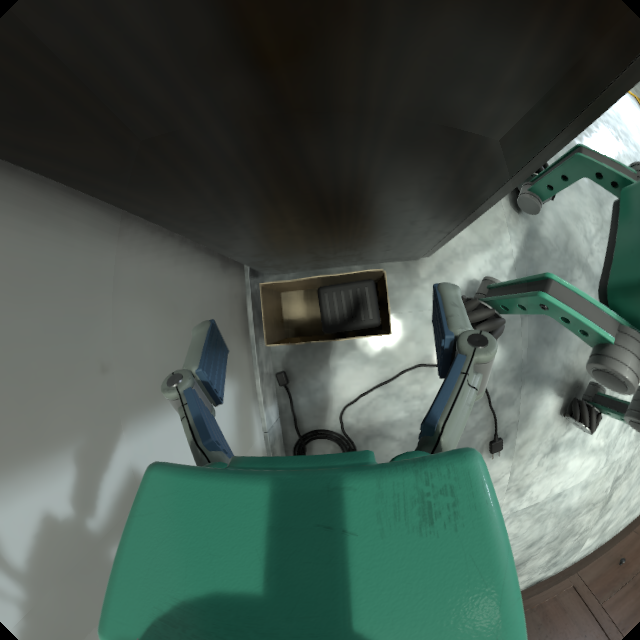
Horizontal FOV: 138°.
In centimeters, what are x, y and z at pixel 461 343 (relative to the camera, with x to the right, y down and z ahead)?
(4.7, 0.8, 7.9)

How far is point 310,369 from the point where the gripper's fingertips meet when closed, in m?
0.42

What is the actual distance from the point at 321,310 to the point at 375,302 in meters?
0.08

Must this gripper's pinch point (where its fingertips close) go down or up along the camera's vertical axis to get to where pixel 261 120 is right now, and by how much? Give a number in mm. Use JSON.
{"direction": "up", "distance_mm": 100}

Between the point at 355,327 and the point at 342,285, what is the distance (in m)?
0.07

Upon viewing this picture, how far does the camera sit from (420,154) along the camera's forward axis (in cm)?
14.0

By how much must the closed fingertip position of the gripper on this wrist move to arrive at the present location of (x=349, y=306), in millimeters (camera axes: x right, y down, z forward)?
(42, -22, 258)

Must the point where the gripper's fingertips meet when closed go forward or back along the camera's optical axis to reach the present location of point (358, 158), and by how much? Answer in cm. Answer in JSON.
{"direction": "forward", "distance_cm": 2.0}

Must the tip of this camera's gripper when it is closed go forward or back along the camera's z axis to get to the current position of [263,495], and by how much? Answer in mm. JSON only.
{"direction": "back", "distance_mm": 89}

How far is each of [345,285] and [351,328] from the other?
6.4cm

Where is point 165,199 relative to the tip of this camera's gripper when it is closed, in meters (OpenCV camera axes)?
(-0.116, -0.092, 0.033)

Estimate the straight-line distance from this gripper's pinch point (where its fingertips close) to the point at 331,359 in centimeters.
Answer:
41.0

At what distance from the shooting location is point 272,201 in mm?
201

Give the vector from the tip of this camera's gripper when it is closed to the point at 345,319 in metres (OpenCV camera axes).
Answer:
(0.036, -0.003, 0.258)

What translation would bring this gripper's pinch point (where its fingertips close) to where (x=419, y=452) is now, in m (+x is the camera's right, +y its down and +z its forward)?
(0.022, 0.028, -0.075)

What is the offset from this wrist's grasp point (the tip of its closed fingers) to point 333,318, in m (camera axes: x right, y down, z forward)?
(0.019, -0.004, 0.261)

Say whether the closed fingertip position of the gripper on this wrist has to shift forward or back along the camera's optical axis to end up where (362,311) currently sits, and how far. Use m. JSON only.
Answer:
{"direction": "forward", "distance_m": 0.255}

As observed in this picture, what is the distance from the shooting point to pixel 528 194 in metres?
0.40

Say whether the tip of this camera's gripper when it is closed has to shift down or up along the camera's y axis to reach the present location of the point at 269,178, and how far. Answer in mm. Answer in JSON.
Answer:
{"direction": "up", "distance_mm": 100}

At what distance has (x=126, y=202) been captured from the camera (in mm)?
146
